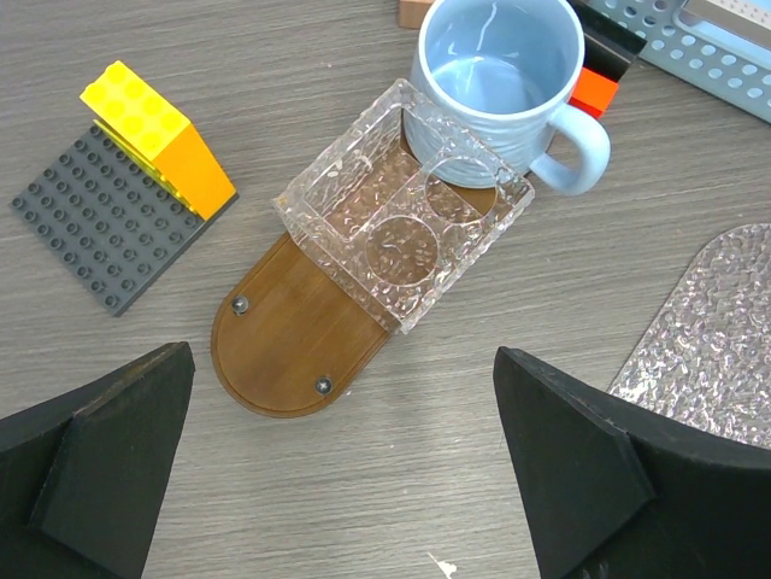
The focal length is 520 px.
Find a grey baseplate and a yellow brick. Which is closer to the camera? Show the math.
Grey baseplate: pixel (107, 220), depth ≈ 38.8 cm
Yellow brick: pixel (146, 121), depth ≈ 29.4 cm
Depths: 29.4 < 38.8
Answer: yellow brick
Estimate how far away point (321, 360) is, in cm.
33.8
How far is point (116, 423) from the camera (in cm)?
10.1
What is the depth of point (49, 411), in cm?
9.2
